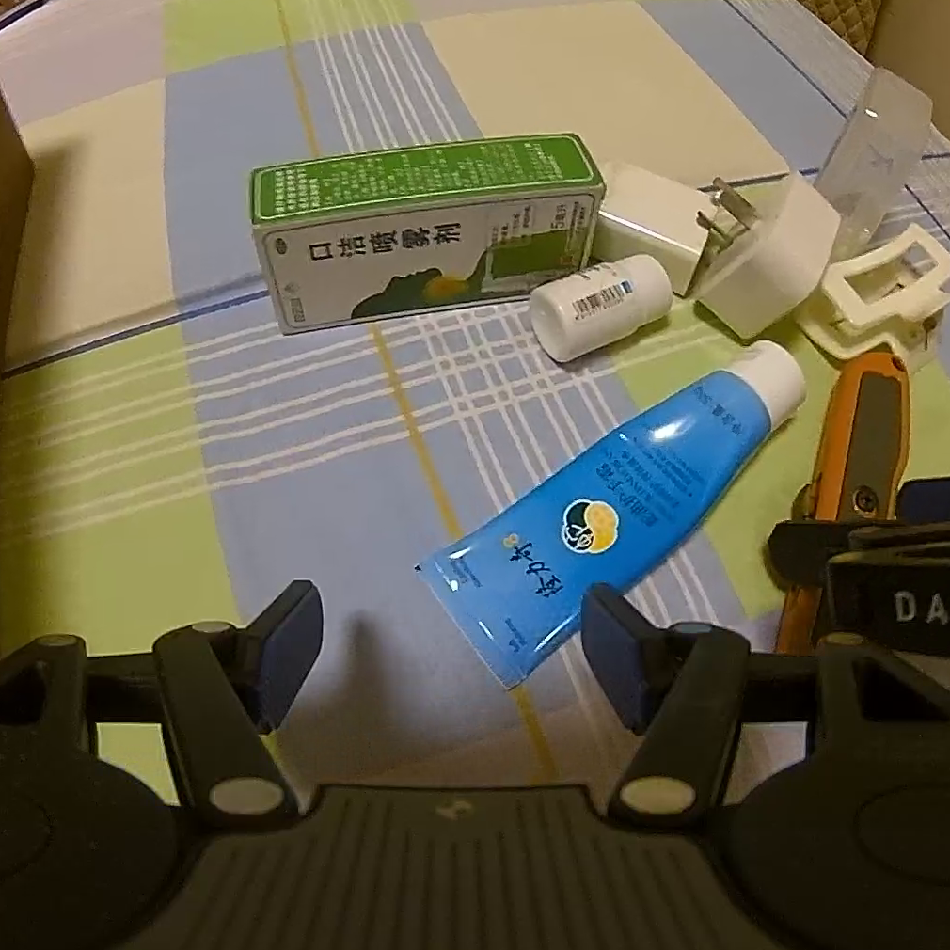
[request] More than 3 centimetres wide: is that true of the blue tube @ <604, 522>?
[reply] yes
[request] Length of the box @ <448, 225> (longest side) in centimetres? Roughly is fine. Spell it out.
[reply] eleven centimetres
[request] Quick check: how far is the blue tube @ <604, 522> from the box @ <448, 225> in centimetres? Roughly is fine. Spell it out.
[reply] eleven centimetres
[request] Estimate the camera's range to the box @ <448, 225>. [centimetres] Roughly is fine. Spell it out.
[reply] twenty-two centimetres
